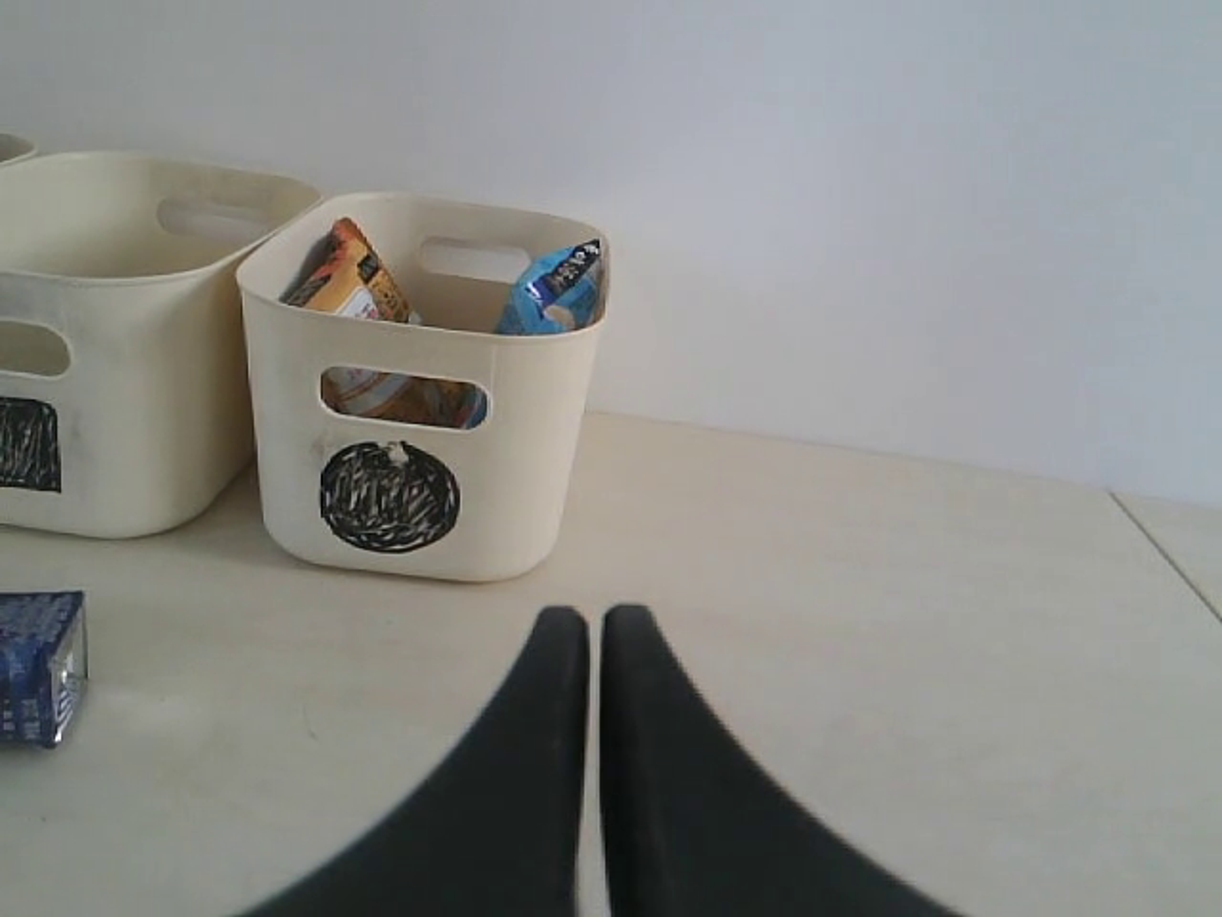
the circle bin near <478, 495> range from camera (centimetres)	46
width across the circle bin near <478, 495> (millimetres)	158
